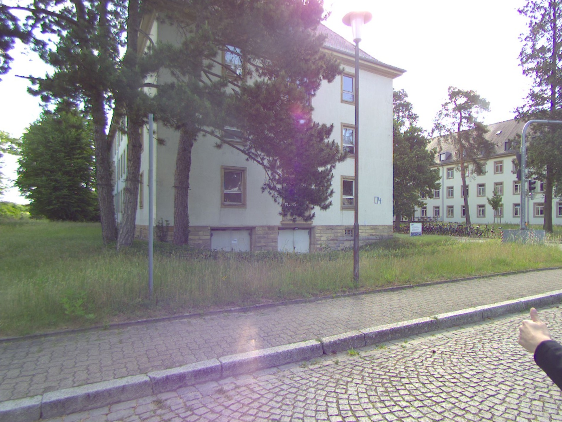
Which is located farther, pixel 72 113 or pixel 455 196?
pixel 455 196

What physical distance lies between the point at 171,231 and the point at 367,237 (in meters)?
14.8

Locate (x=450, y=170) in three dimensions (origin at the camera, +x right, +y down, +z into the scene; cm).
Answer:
(3196, -741, 6482)

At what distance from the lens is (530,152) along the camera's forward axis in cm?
2827

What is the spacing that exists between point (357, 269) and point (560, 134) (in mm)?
28274

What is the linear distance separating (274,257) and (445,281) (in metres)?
4.40

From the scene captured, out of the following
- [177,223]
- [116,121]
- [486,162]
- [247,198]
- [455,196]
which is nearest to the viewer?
[116,121]

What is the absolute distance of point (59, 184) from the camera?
1661 inches

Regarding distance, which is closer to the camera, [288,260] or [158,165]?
[288,260]

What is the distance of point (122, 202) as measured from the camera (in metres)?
12.2

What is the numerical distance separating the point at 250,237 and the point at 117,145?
24.3m

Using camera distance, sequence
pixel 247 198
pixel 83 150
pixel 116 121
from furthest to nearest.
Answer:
1. pixel 83 150
2. pixel 247 198
3. pixel 116 121

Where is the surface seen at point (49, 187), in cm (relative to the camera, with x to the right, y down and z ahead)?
(-2756, -264, 4154)

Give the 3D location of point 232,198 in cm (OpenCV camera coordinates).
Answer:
(-325, -81, 2301)

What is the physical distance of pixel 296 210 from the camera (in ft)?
47.2

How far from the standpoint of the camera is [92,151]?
13.6 metres

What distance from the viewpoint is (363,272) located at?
25.4 ft

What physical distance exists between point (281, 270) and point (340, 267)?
1.32 meters

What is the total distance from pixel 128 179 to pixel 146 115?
311 inches

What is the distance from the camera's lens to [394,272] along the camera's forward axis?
799 cm

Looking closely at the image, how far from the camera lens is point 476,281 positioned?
7.63m

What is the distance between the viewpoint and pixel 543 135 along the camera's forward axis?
28065 mm

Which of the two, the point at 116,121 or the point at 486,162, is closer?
the point at 116,121
